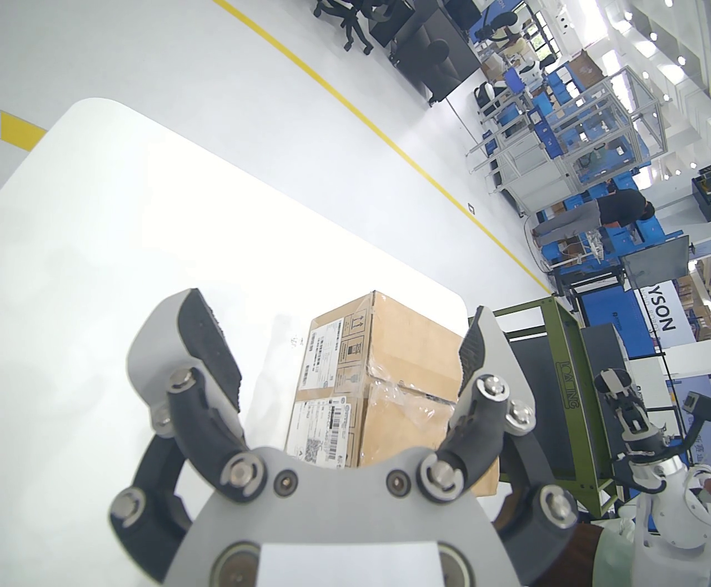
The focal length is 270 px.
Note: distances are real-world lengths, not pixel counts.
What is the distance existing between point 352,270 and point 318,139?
1401 mm

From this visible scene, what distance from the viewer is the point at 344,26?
2212 millimetres

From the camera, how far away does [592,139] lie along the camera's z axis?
11.197 ft

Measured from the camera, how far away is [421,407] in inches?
14.37

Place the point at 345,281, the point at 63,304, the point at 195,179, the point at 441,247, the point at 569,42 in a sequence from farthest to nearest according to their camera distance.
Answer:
the point at 569,42 > the point at 441,247 > the point at 345,281 > the point at 195,179 > the point at 63,304

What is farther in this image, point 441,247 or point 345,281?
point 441,247

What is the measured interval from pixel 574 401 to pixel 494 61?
5058 millimetres

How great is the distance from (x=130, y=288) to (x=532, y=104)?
15.398 feet

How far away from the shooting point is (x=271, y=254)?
1.538 ft

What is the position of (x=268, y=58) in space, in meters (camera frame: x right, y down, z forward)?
(-0.470, -1.441, 1.530)

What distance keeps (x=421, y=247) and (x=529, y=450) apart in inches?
81.77

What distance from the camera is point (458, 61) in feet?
8.87

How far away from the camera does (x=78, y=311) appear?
0.934ft

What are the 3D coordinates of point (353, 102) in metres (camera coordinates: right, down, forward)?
(0.059, -1.493, 1.995)

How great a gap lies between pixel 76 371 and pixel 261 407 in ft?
0.72

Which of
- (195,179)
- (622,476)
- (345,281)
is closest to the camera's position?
(195,179)

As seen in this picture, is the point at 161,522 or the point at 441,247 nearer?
the point at 161,522

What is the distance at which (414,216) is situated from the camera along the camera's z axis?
2.10 metres

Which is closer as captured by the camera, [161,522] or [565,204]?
[161,522]

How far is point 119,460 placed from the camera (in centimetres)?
27.0

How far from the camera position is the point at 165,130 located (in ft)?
1.35

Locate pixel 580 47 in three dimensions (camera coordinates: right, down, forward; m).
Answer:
(3.409, -3.610, 3.348)

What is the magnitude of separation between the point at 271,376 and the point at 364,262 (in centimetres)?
32.9
